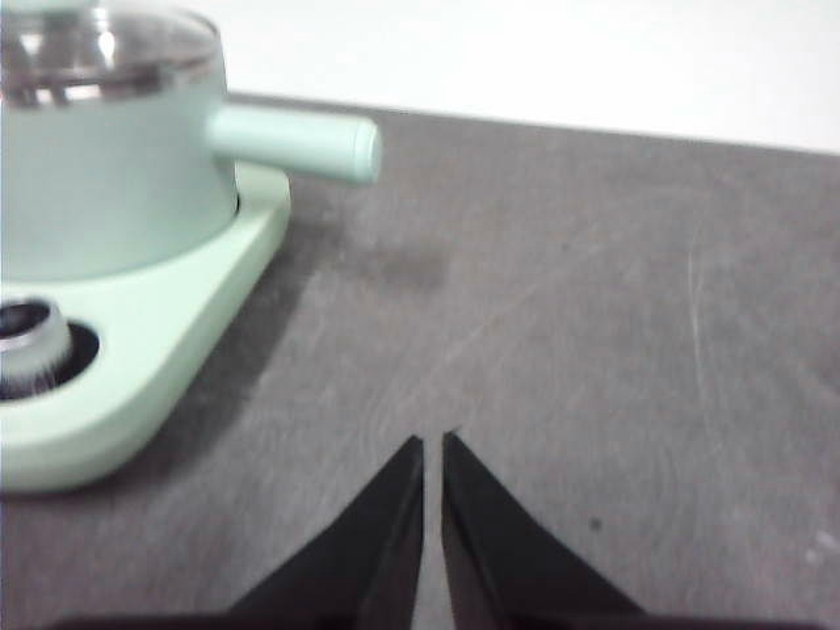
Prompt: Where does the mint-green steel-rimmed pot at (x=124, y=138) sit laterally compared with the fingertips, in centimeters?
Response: left: 13.2

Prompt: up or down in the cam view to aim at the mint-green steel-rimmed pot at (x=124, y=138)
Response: up

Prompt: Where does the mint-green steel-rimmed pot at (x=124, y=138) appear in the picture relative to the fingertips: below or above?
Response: above

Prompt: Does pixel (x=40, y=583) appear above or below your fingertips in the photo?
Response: below

